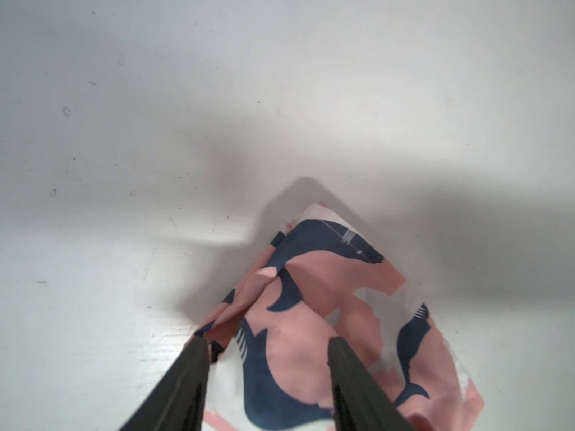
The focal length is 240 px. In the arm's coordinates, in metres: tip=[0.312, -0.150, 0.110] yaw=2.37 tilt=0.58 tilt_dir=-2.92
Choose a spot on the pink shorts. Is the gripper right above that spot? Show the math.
Pink shorts: at (303, 316)
Where the gripper would land: (236, 291)
Offset right in the image ≈ 0.035 m
Offset up in the image ≈ -0.010 m
Image right, in the arm's axes = (cos(yaw), sin(yaw)) = (cos(2.37), sin(2.37)) = (-0.717, 0.697)
Image up, in the arm's axes = (-sin(yaw), cos(yaw)) = (-0.697, -0.717)
Move = offset right · image right + offset up · image up = 0.035 · (-0.717, 0.697) + (-0.010) · (-0.697, -0.717) = (-0.018, 0.032) m
Goal = tip + move = (0.312, -0.150) + (-0.018, 0.032) = (0.294, -0.118) m
Distance to move = √((-0.018)² + 0.032²) = 0.037 m
Lined up (within 0.02 m)? 0.037 ≥ 0.02, so no
